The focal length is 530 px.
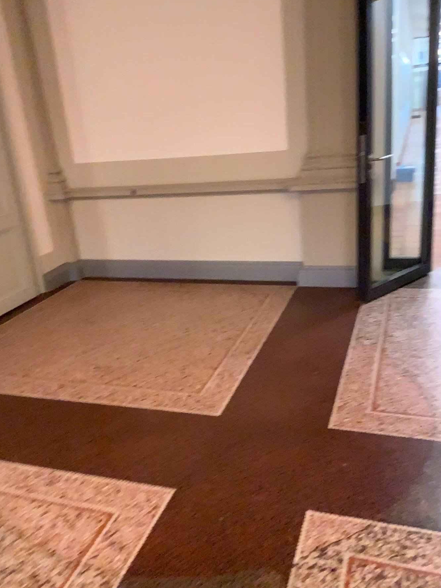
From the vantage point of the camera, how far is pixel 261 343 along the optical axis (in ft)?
11.5

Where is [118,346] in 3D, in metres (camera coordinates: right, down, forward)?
(-0.71, 0.36, 3.68)

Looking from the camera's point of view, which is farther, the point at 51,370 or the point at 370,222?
the point at 370,222

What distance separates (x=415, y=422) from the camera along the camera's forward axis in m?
2.51

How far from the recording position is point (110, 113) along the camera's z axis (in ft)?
15.2

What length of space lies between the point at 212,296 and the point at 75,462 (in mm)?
2222

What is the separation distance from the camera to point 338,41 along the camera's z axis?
150 inches

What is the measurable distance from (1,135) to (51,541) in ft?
11.6

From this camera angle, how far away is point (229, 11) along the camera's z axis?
159 inches

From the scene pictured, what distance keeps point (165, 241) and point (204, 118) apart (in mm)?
1174

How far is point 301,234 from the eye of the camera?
4.40 metres

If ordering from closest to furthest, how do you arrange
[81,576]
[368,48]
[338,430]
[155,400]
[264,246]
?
[81,576]
[338,430]
[155,400]
[368,48]
[264,246]

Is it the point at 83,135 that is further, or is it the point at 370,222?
the point at 83,135

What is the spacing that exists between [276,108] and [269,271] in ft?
4.44

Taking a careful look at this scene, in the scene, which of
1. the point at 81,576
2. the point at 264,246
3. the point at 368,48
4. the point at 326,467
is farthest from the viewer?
the point at 264,246

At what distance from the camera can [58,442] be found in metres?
2.62

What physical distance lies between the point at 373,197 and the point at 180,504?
2820mm

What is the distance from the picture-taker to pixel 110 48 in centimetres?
444

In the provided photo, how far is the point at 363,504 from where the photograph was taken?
203cm

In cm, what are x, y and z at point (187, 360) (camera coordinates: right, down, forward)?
(-21, 43, 338)

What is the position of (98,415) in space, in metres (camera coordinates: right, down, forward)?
(-0.66, 0.65, 2.84)

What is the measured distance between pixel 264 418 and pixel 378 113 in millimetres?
2613

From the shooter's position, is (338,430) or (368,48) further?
(368,48)
